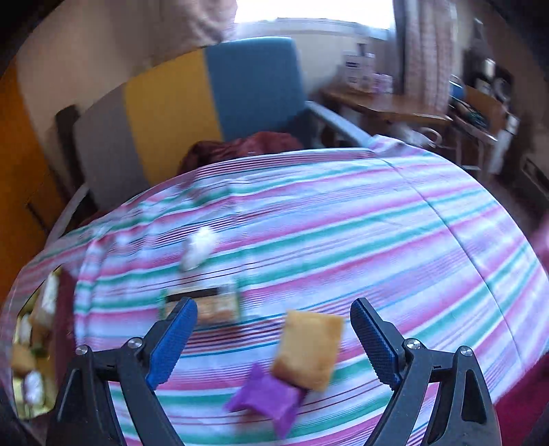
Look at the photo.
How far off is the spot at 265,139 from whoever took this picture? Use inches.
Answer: About 24.6 inches
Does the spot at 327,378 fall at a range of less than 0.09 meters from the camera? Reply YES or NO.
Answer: NO
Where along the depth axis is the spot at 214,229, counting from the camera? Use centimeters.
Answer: About 31.9 centimeters
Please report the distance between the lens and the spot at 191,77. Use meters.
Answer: About 0.599 meters
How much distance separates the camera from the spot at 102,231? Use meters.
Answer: About 0.365 meters
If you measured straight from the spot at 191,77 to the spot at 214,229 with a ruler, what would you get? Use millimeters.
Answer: About 723 millimeters
